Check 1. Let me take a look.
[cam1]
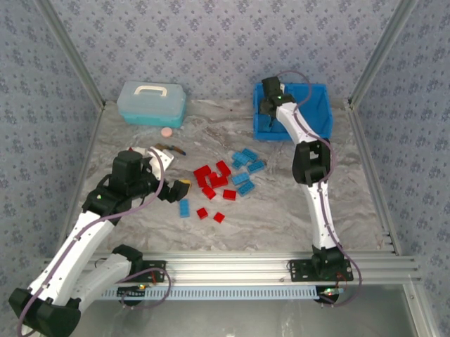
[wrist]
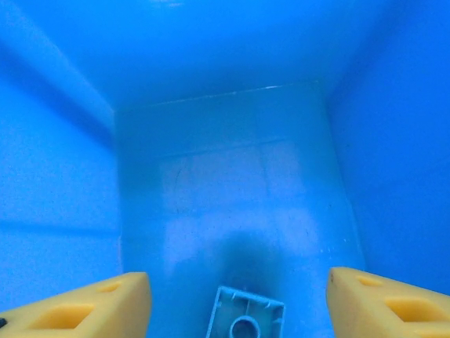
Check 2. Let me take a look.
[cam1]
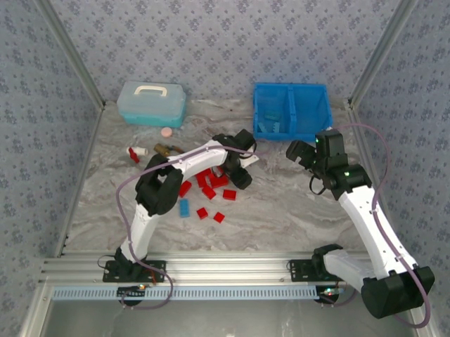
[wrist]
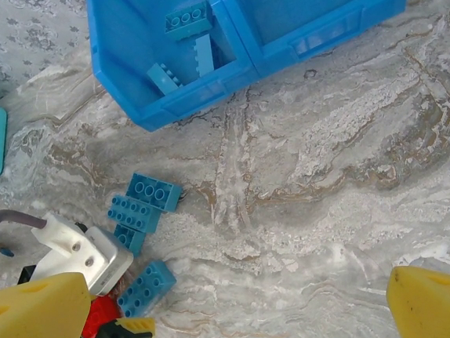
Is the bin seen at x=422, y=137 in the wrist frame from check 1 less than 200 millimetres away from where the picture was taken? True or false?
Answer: true
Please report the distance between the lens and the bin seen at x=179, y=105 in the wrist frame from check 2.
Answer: 347 millimetres
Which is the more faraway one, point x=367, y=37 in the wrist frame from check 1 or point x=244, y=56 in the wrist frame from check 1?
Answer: point x=244, y=56 in the wrist frame from check 1
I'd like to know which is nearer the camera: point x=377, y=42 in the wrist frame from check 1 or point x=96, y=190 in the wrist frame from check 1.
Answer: point x=377, y=42 in the wrist frame from check 1
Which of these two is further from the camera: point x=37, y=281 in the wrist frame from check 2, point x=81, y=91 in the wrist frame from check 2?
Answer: point x=81, y=91 in the wrist frame from check 2
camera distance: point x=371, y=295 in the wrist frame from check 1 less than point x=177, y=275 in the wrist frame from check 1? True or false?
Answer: true
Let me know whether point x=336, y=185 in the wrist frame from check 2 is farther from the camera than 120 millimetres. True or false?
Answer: true
